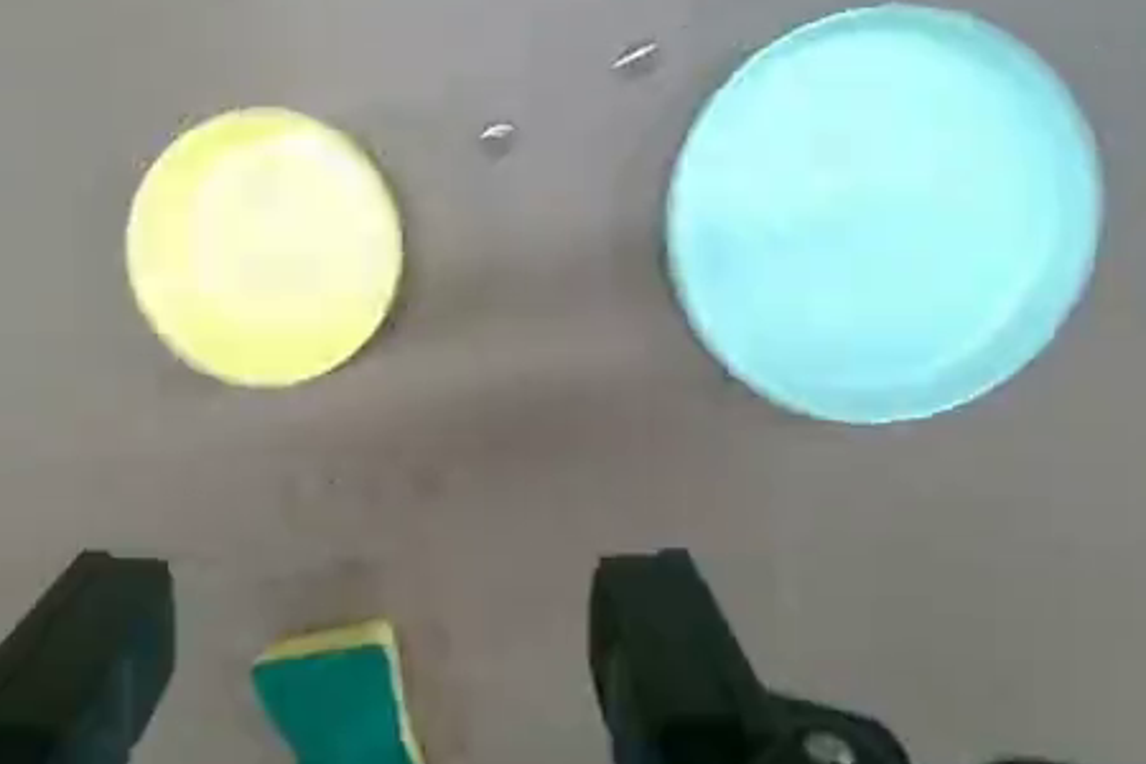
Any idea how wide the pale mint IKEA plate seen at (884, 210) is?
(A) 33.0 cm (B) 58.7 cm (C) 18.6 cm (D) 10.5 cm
C
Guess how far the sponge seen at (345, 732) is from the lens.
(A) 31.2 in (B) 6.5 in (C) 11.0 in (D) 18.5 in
D
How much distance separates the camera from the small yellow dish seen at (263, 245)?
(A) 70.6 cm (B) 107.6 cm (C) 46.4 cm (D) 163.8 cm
C
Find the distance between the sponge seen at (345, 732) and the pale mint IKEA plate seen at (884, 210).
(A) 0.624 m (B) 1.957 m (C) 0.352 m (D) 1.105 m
C
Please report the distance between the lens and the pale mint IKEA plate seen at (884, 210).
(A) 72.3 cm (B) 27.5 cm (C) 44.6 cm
C
